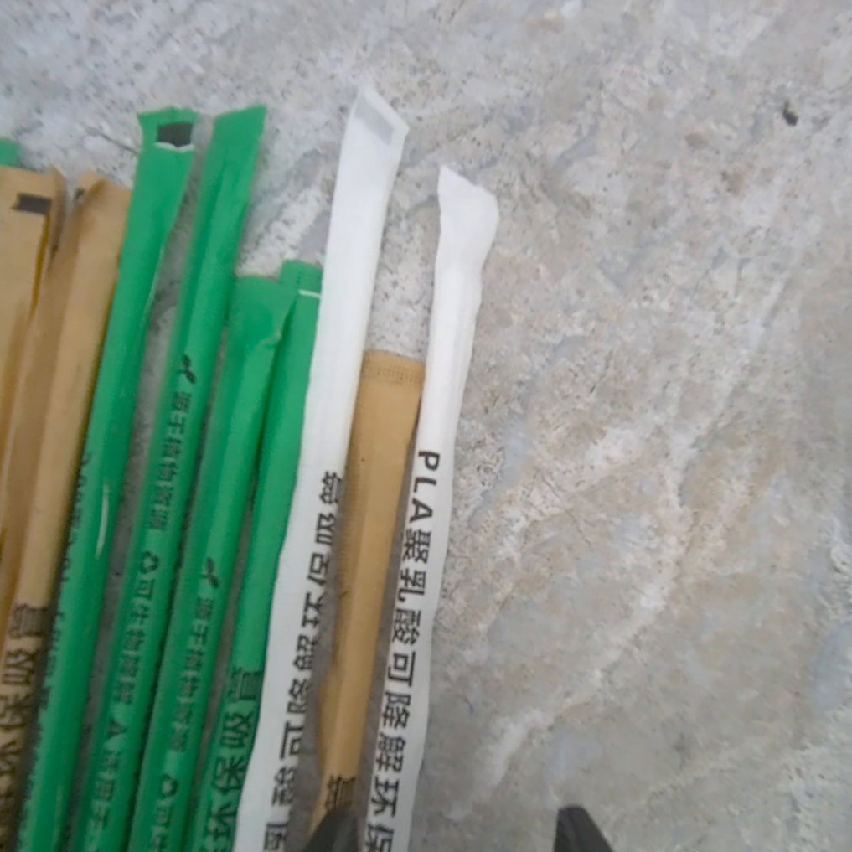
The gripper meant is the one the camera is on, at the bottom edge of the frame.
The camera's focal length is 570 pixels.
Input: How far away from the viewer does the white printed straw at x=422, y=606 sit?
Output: about 5 in
